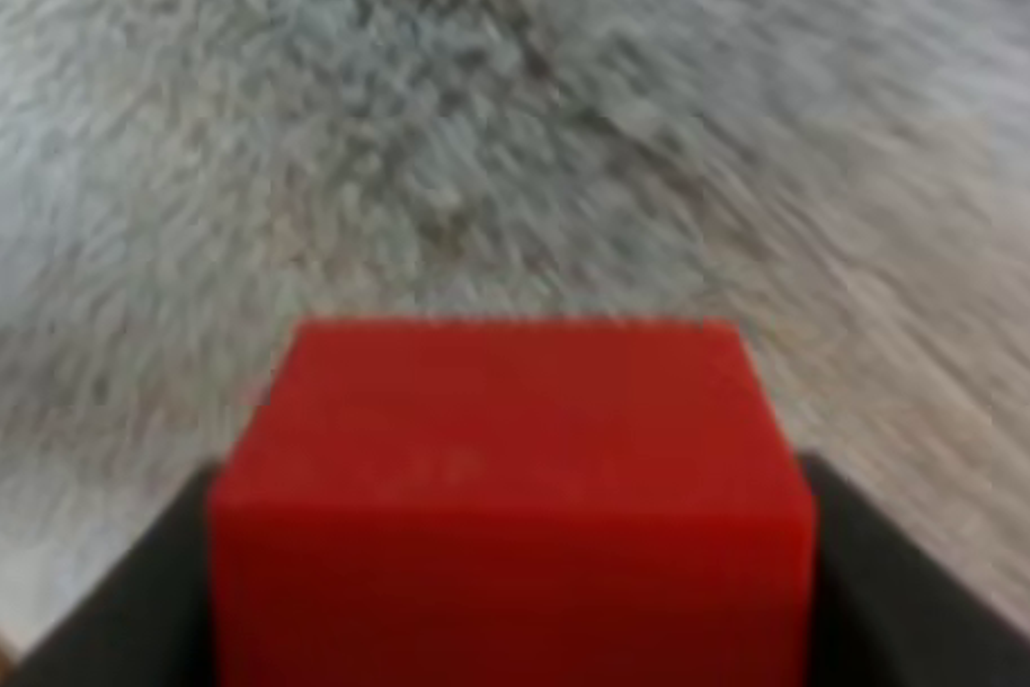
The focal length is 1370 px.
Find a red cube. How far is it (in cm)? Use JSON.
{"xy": [508, 541], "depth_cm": 9.3}
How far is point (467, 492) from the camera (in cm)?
9.5
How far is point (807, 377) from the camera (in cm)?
16.7
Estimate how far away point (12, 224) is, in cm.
16.5
